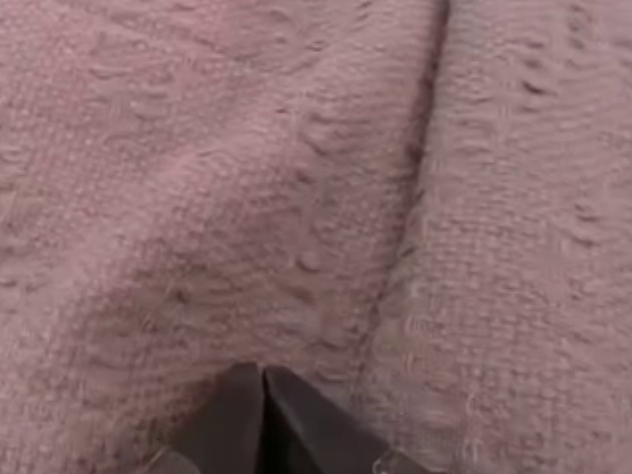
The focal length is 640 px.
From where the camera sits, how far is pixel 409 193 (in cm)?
14.3

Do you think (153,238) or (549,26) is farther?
(549,26)

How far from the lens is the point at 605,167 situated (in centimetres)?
14.9

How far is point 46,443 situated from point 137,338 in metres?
0.02

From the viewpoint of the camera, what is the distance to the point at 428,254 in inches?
5.17

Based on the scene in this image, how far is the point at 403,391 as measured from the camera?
0.386ft

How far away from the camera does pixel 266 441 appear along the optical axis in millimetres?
86

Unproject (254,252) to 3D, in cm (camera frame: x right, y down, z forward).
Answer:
(-1.2, 0.3, 12.5)

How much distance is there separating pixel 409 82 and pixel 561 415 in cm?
7.7

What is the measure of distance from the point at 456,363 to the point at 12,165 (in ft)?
0.31

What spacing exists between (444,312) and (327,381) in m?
0.03

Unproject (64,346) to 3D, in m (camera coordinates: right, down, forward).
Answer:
(-0.044, 0.019, 0.106)

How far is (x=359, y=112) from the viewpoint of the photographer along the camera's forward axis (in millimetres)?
144

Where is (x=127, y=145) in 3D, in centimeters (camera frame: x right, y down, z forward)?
(-4.0, -1.9, 13.3)

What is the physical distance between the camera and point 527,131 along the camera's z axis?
0.488ft

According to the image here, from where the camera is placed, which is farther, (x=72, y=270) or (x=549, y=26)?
(x=549, y=26)

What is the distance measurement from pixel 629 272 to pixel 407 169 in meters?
0.05

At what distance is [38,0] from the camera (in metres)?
0.14

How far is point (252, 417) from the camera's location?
8.3 centimetres

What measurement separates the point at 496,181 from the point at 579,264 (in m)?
0.02
